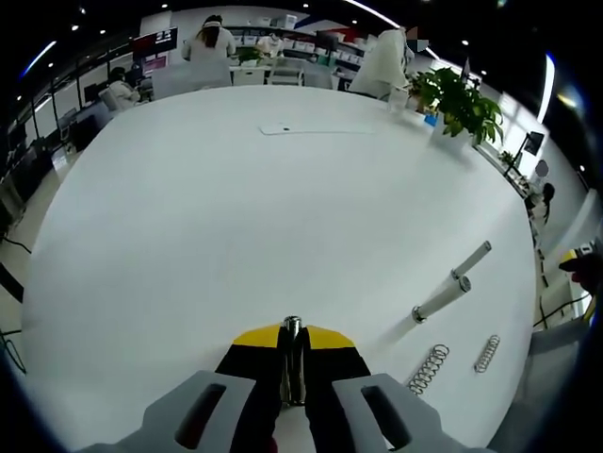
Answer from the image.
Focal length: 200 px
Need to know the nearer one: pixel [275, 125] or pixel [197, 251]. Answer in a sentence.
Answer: I'd say pixel [197, 251].
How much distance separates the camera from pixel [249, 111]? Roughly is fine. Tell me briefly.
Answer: About 390 millimeters.
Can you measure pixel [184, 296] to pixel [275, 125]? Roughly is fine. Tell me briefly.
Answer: About 332 millimeters apart.
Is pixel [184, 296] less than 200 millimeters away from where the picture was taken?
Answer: Yes.
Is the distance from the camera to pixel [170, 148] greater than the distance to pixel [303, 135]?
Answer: No.
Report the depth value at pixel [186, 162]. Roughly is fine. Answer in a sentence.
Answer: I'd estimate 228 millimeters.
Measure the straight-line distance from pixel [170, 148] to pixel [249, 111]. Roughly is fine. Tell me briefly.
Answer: Looks like 222 millimeters.
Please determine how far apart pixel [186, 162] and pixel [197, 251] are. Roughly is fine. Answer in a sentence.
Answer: I'd say 153 millimeters.
